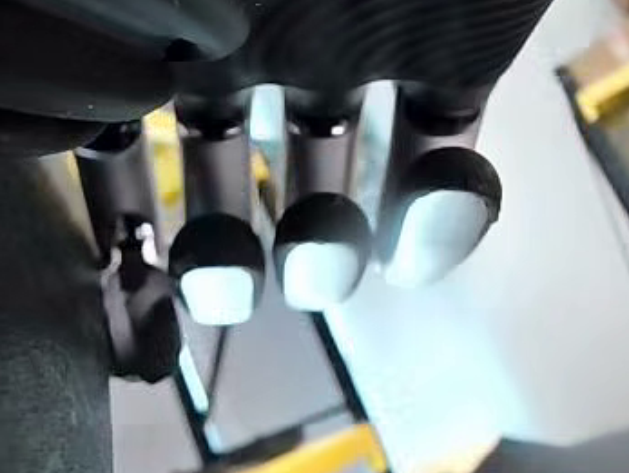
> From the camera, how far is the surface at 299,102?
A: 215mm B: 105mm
B
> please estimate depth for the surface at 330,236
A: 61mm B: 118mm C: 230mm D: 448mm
B
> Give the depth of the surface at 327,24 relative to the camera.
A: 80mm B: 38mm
A
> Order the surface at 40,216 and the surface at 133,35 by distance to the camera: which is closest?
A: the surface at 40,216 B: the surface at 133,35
B
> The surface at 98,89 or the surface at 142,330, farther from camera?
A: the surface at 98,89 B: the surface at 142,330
B
